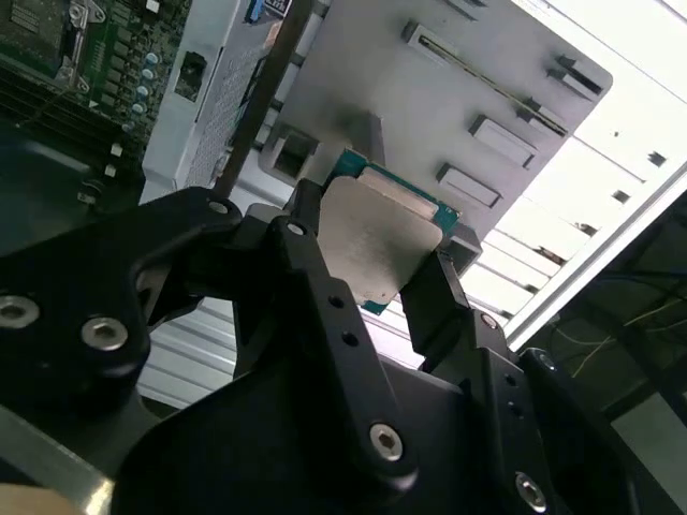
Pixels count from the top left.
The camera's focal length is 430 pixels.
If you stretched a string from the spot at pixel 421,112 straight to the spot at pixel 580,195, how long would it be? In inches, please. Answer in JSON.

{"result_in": 6.7}

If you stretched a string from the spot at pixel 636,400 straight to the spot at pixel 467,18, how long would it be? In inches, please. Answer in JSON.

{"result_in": 73.3}

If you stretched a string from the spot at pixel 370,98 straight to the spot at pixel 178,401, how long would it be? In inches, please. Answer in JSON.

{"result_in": 17.6}

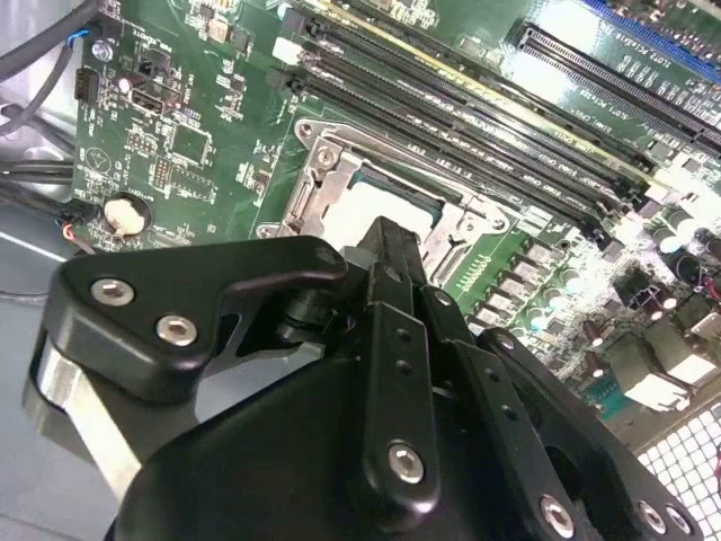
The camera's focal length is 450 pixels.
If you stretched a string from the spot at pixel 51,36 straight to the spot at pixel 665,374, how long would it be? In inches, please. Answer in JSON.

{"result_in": 11.2}

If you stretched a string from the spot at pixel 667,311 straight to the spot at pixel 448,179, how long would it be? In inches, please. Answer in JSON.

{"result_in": 4.7}

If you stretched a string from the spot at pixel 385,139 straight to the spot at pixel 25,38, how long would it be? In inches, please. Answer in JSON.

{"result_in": 6.6}

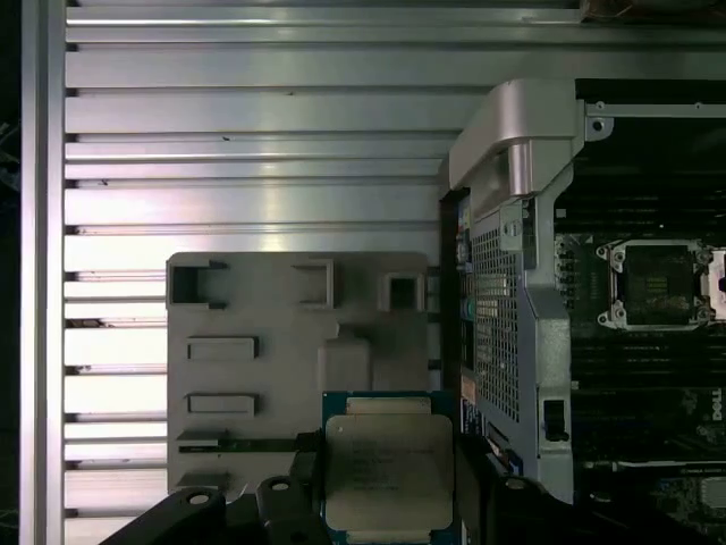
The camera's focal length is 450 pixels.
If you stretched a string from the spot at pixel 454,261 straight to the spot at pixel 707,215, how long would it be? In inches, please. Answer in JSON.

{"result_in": 8.5}

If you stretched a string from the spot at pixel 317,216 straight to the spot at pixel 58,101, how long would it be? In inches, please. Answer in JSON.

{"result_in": 9.6}

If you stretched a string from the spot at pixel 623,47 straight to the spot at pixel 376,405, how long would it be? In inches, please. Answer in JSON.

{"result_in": 16.5}

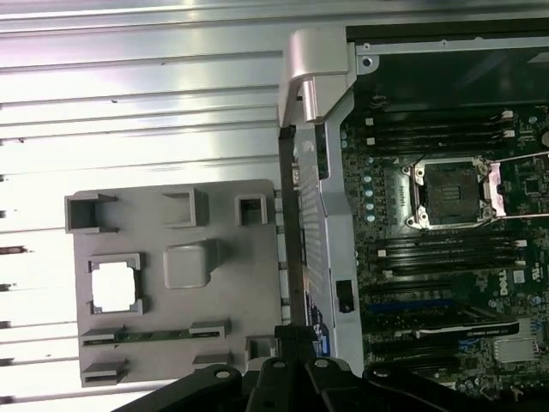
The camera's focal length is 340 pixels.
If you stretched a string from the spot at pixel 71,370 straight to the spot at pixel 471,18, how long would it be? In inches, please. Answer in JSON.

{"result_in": 23.8}

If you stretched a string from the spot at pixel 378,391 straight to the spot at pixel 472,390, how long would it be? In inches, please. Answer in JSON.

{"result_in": 13.3}

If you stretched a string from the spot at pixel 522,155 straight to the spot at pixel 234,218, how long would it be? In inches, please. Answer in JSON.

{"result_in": 12.6}

